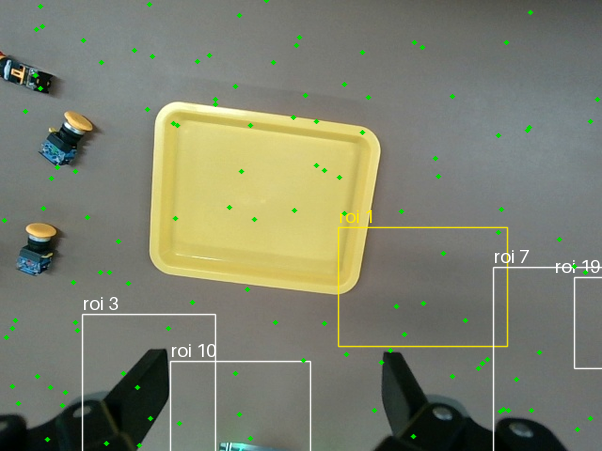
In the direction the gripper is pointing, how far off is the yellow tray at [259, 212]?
Around 430 millimetres to go.
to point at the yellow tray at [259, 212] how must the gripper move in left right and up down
Translate 55 millimetres to the left and 33 millimetres up.
